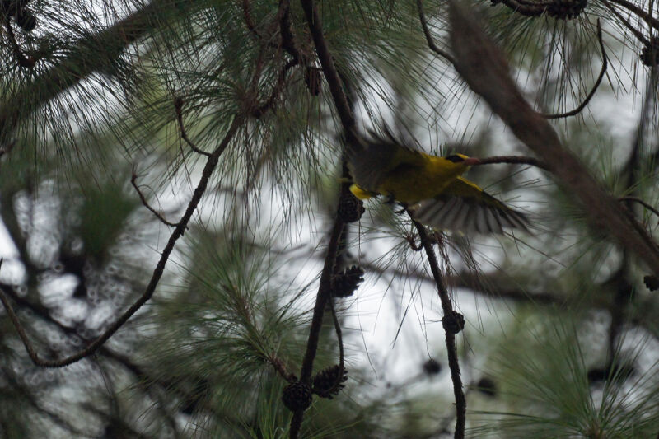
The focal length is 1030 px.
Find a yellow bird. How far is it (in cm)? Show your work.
Position in the image: (427, 185)
Endpoints: (348, 151), (527, 230)
Span in the image = sqrt((527 - 348)^2 + (230 - 151)^2) = 196 px
Physical span: about 26.0 cm
Distance from the camera = focal length * physical span / span in the image = 1030 * 26.0 / 196 = 136.6 cm
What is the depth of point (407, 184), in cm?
136.6
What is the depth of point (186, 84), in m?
1.229
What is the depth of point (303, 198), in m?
1.341
